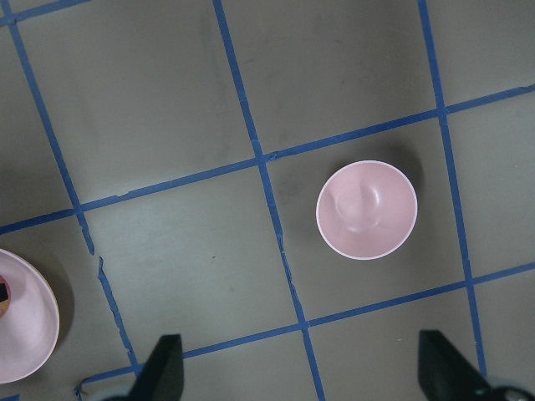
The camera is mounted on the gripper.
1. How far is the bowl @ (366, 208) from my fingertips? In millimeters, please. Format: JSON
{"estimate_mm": 370}
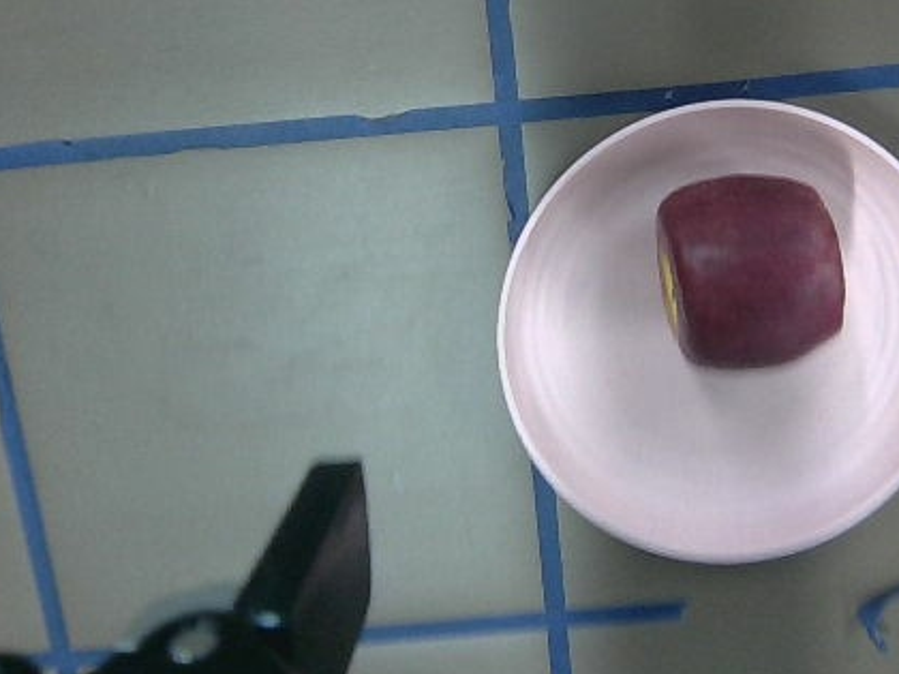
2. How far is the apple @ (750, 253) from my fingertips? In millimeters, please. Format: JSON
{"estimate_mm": 215}
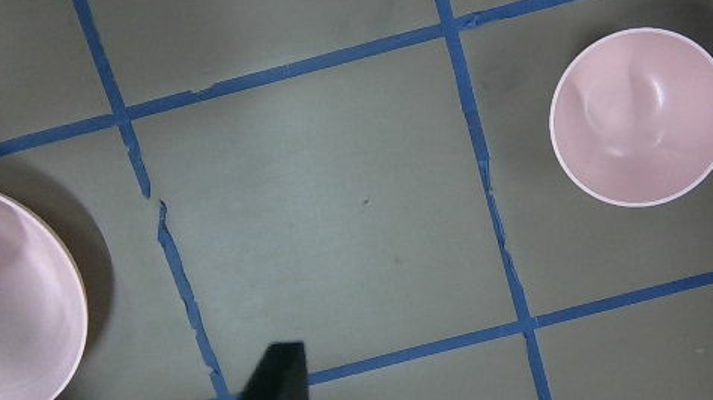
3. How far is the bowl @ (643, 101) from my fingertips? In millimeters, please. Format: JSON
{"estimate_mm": 371}
